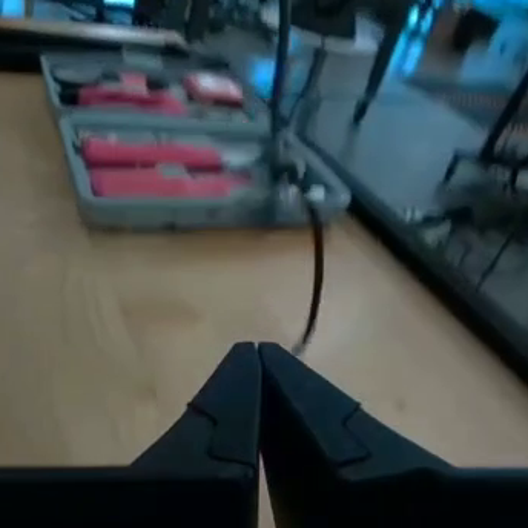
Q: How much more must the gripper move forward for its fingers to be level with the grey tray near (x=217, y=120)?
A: About 36.4 cm.
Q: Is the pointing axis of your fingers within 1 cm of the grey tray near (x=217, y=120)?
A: Nope
